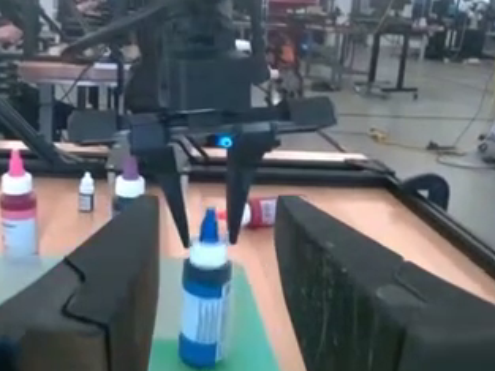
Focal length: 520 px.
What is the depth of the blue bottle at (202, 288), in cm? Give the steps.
Physical span ≈ 3.3 cm
Opposite edges: (183, 287), (229, 290)
Span in the image = √((229 - 183)² + (290 - 287)²) = 46 px
Depth = focal length · physical span / span in the image = 520 · 3.3 / 46 = 37.3 cm
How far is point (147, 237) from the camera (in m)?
0.082
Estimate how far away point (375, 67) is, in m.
4.612
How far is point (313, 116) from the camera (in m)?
0.357
